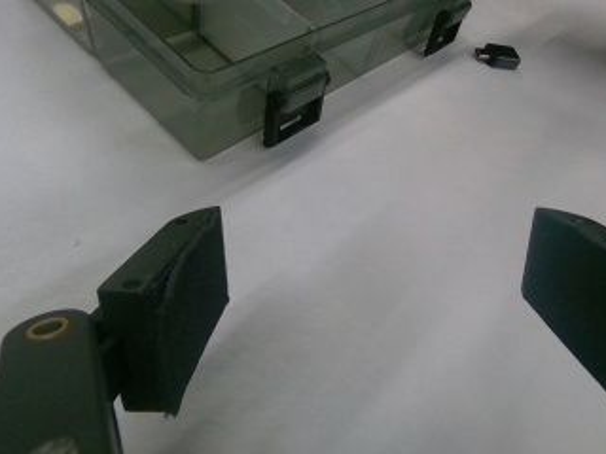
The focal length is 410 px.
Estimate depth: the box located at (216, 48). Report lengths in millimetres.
184 mm
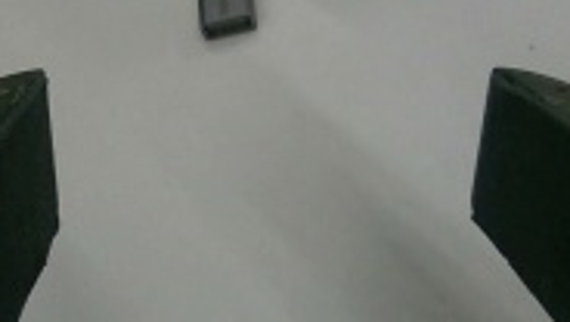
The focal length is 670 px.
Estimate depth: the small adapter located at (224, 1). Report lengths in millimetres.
175 mm
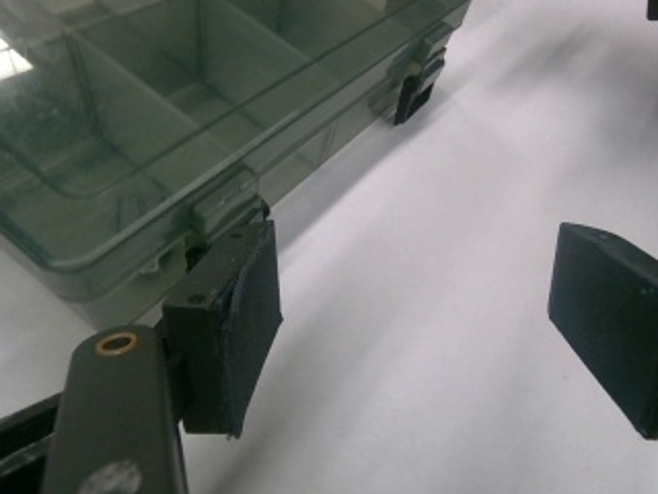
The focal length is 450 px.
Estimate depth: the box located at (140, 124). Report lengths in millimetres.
141 mm
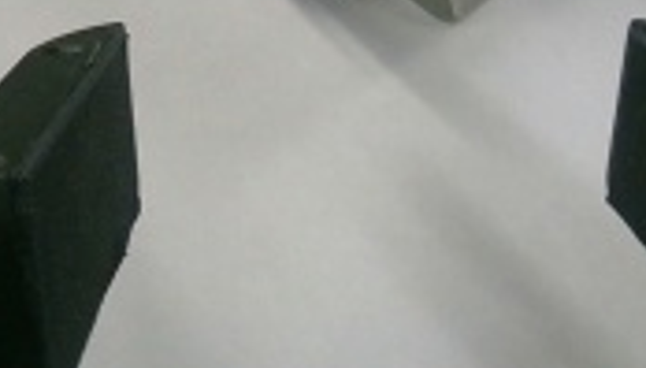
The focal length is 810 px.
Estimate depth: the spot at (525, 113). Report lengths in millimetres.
168 mm
